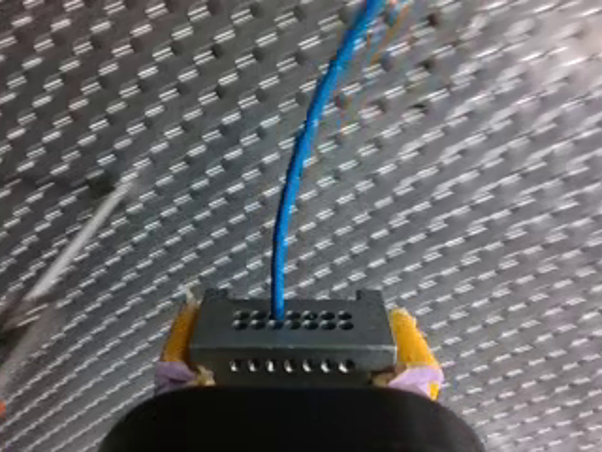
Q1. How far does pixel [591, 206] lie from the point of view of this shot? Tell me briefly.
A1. Its depth is about 28.8 cm.

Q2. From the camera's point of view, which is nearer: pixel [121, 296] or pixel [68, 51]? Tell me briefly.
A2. Pixel [68, 51] is closer.

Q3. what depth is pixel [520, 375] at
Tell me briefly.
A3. Its depth is about 35.2 cm.

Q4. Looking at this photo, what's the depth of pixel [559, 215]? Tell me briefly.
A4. Approximately 29.2 cm.

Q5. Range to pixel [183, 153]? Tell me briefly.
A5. Depth: 29.9 cm.

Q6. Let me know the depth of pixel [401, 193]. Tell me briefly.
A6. 29.6 cm, roughly.

